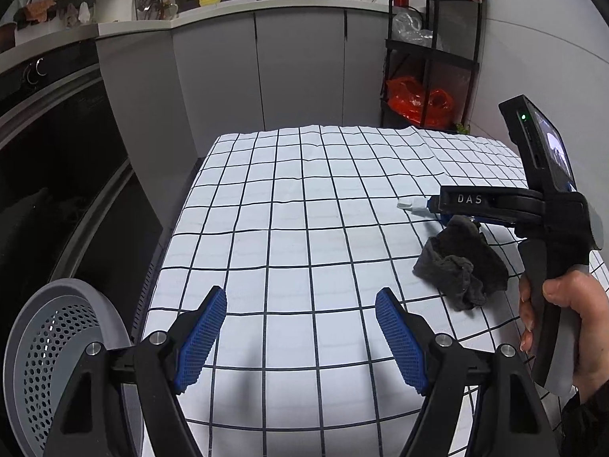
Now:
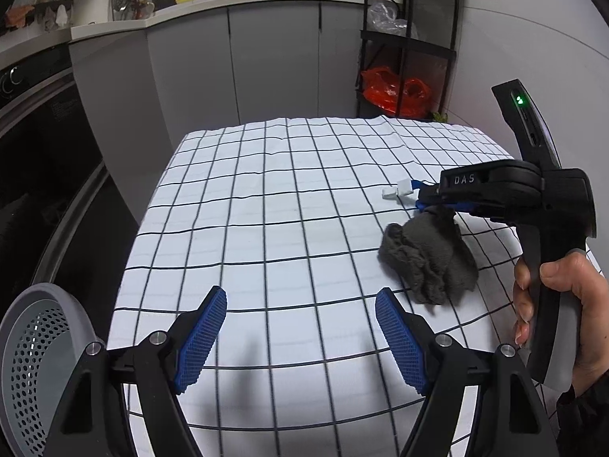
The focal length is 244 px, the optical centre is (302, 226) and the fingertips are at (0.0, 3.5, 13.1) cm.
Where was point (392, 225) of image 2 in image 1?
[431, 234]
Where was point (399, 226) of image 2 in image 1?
[436, 235]
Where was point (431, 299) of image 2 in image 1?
[473, 302]
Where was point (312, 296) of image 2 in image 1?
[354, 300]
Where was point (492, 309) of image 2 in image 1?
[516, 315]
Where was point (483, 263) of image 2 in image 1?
[510, 271]
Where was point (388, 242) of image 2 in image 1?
[429, 249]
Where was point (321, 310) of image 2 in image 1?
[364, 314]
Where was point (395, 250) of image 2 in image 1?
[434, 257]
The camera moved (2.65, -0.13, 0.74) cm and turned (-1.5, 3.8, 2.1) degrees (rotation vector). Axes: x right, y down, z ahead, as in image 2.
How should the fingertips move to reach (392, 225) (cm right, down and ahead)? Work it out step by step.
Same point in image 1: (431, 234)
Lens distortion: too large to triangulate
Depth ≈ 18.8 cm
Right of the camera ≈ 7.3 cm
Down from the camera ≈ -0.1 cm
Offset = (right, down, depth) - fingertips = (7.3, -0.1, 18.8) - (0.0, 3.5, 13.1) = (7.3, -3.6, 5.7) cm
Is that point where the fingertips would close? no
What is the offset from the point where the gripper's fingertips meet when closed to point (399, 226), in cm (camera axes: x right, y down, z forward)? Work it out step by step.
Same point in image 1: (436, 235)
Lens distortion: too large to triangulate
Depth ≈ 18.8 cm
Right of the camera ≈ 7.9 cm
Down from the camera ≈ 0.0 cm
Offset = (right, down, depth) - fingertips = (7.9, 0.0, 18.8) - (0.0, 3.5, 13.1) = (7.9, -3.5, 5.7) cm
Is that point where the fingertips would close? no
